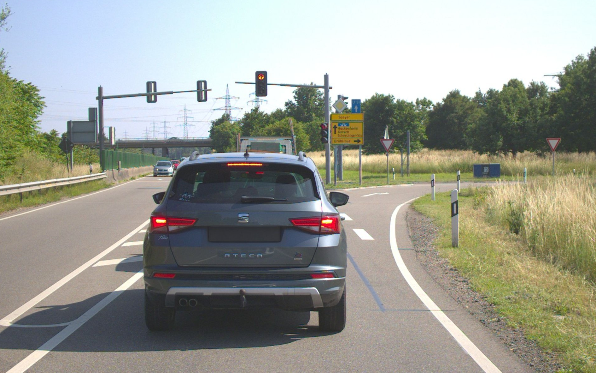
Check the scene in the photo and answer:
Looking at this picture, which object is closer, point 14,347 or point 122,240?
point 14,347

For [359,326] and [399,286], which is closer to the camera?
[359,326]

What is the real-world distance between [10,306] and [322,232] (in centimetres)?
413

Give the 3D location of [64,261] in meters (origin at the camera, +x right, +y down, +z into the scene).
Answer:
(-3.53, 1.13, 16.33)

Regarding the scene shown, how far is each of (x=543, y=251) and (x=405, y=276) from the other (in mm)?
5634

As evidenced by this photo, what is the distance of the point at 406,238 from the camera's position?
71.8 ft

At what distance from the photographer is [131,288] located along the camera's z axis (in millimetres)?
13011

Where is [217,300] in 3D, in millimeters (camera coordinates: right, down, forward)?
(-656, 926, 8836)

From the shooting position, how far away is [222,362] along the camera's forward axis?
27.3 feet

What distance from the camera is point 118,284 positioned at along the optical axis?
13368 mm

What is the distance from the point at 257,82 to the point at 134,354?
169 ft

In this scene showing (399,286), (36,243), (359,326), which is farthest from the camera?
(36,243)

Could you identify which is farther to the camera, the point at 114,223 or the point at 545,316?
the point at 114,223

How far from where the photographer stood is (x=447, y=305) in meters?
11.8

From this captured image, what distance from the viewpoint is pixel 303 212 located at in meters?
8.97

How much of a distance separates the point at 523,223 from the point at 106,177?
38.7 metres

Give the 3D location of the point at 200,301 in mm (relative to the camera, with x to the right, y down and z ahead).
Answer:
(-839, 979, 9272)

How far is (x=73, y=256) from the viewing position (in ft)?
56.4

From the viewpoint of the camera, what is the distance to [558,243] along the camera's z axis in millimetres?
18508

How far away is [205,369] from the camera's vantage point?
8.21 meters

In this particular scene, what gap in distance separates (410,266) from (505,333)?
6063mm

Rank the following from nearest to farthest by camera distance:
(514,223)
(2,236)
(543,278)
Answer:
1. (543,278)
2. (2,236)
3. (514,223)

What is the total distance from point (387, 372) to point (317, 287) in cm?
115
